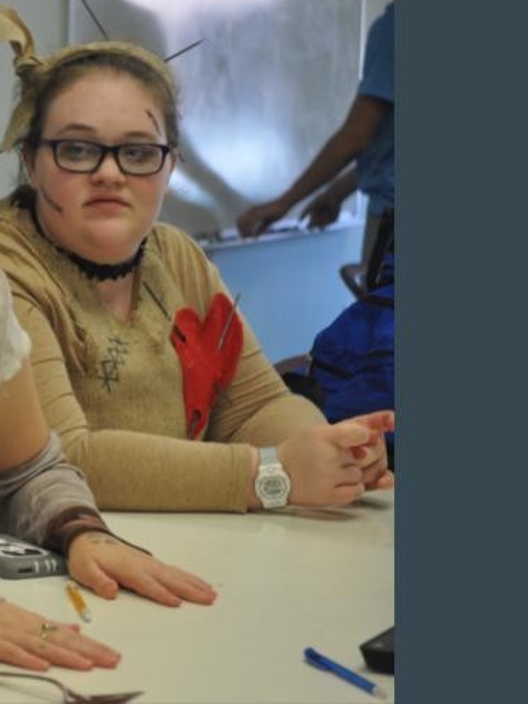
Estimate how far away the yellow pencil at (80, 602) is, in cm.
352.6
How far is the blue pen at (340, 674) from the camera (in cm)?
343.6
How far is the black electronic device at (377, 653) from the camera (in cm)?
345.3
